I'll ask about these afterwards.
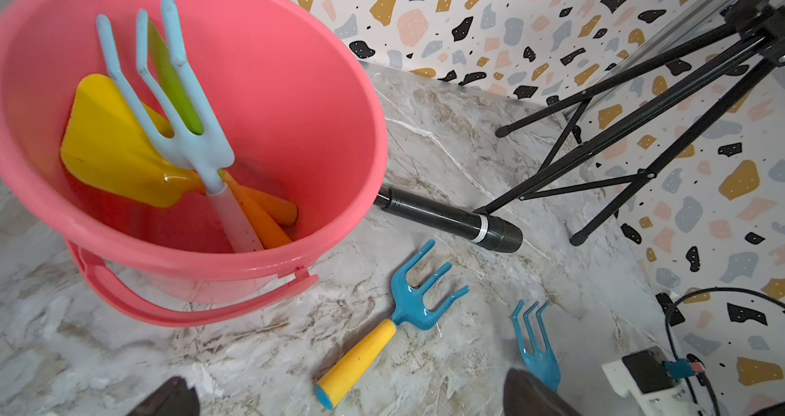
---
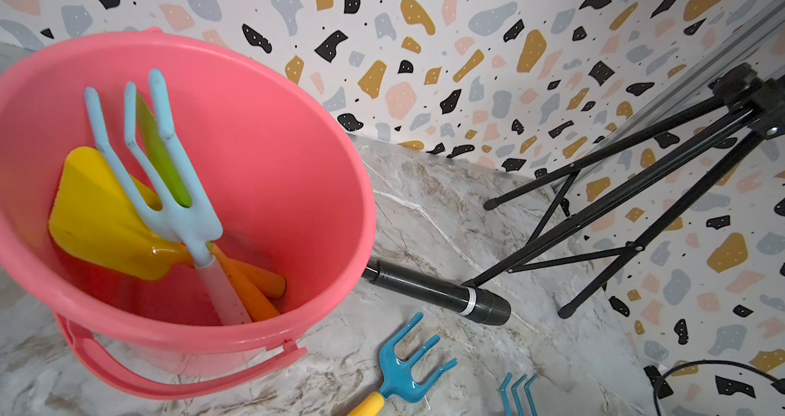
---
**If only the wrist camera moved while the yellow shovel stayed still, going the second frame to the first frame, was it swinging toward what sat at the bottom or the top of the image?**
the bottom

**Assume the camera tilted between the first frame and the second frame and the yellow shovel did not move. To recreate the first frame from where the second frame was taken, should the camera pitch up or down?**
down

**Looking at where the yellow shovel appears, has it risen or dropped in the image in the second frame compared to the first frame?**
dropped

